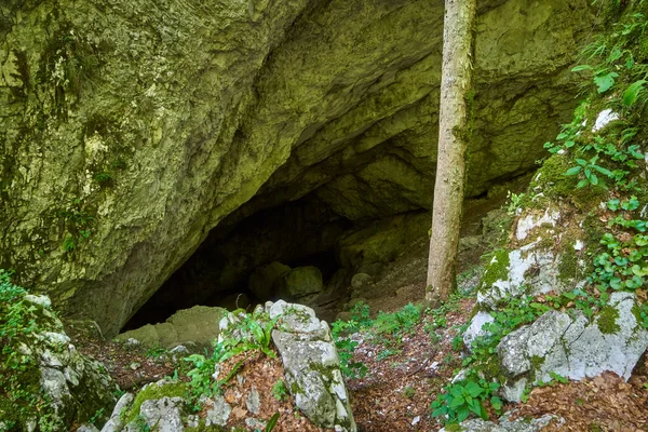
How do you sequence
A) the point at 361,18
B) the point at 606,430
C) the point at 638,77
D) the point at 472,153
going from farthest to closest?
1. the point at 472,153
2. the point at 361,18
3. the point at 638,77
4. the point at 606,430

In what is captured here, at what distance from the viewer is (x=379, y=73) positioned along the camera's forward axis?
8922 millimetres

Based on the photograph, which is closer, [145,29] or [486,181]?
[145,29]

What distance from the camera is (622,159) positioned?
2.90 m

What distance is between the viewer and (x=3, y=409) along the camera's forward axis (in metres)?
2.71

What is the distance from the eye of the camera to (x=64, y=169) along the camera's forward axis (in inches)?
188

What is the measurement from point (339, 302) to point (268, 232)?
651cm

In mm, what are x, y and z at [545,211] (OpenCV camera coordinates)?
(1797, -39, 3117)

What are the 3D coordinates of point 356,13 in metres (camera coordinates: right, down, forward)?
(0.63, -3.90, 7.41)

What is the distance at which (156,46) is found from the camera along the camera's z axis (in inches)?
207

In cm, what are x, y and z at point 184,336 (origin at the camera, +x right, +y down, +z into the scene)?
(-231, 199, 637)

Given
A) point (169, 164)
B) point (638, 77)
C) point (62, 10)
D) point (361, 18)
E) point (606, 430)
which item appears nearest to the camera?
point (606, 430)

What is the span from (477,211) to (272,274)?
7.57 meters

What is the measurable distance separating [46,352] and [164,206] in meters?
3.28

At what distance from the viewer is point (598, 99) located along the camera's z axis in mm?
3303

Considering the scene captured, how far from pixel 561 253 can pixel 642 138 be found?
1066 millimetres

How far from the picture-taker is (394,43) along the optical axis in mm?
8242

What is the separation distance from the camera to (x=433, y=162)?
1188 cm

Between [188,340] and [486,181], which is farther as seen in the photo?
[486,181]

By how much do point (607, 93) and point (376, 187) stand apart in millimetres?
10196

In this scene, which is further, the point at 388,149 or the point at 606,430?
the point at 388,149

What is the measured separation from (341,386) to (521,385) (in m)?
1.19

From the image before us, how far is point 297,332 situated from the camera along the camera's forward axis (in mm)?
2959
